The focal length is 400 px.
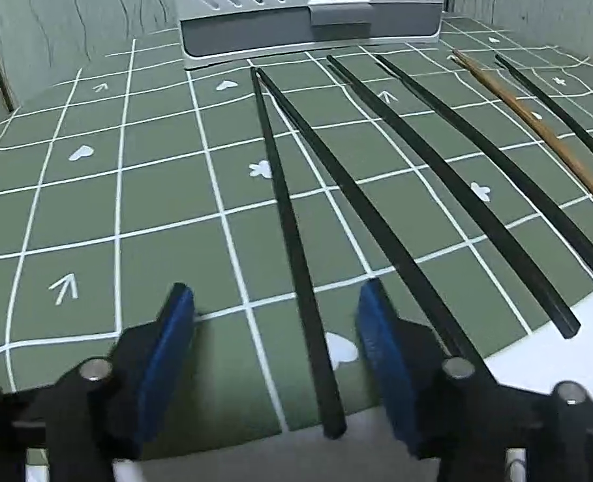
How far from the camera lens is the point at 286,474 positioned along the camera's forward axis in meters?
0.103

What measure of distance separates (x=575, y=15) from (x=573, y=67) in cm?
50.3

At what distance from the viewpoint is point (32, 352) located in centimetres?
12.3

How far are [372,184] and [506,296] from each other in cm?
8.1

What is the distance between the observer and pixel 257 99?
24.3 cm

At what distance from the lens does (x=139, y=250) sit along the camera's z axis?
16.0 centimetres

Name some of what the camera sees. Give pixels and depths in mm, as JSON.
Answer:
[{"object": "green grid-patterned tablecloth", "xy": [145, 182], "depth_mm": 190}]

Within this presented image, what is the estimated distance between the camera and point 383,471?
0.103m

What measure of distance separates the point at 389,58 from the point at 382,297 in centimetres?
24.4

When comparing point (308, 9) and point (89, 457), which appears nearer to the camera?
point (89, 457)

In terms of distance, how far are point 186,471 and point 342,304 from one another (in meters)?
0.079

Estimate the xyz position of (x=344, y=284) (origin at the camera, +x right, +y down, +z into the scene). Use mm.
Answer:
(18, 17, 151)

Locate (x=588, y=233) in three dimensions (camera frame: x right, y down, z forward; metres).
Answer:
(0.149, 0.001, 0.165)

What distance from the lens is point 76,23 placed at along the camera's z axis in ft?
1.869

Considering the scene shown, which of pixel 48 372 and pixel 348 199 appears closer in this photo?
pixel 48 372

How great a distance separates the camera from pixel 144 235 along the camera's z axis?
0.546ft

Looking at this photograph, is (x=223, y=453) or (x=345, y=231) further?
(x=345, y=231)

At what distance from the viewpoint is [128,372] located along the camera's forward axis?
0.080 m
